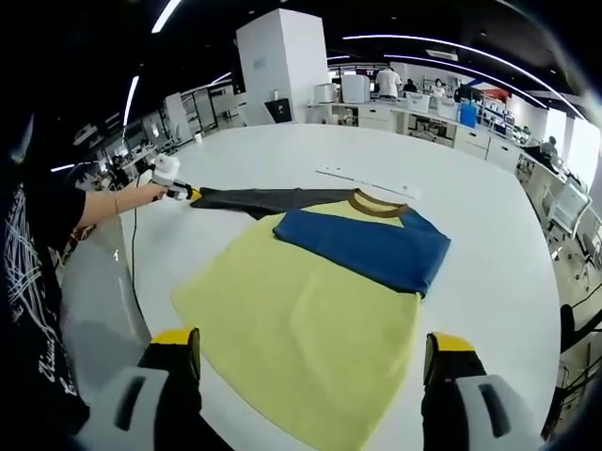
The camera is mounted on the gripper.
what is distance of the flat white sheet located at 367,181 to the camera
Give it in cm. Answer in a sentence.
The depth is 48.2 centimetres.
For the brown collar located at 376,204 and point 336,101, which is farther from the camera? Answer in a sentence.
I think point 336,101.
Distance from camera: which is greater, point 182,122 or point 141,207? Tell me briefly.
point 182,122
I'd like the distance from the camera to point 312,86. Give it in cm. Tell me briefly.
Close to 229.5 centimetres.
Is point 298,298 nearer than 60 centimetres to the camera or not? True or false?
true
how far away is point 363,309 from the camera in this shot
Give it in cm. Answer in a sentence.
That's 24.4 centimetres.
